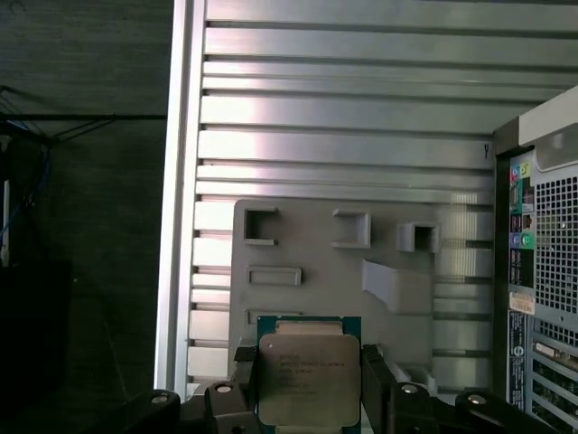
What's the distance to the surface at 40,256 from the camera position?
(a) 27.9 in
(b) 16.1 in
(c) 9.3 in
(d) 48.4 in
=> (d) 48.4 in
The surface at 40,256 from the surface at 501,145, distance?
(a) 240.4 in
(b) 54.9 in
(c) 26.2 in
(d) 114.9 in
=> (b) 54.9 in
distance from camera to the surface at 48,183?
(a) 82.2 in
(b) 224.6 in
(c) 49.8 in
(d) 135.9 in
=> (c) 49.8 in
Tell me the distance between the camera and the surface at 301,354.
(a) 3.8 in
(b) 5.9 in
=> (b) 5.9 in
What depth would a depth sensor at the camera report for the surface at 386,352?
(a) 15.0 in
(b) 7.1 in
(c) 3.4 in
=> (a) 15.0 in
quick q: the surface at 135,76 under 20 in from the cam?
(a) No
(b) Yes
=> (a) No
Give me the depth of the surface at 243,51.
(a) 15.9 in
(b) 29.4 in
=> (a) 15.9 in
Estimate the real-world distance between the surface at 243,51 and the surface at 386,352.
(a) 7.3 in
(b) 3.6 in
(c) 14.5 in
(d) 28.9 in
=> (c) 14.5 in
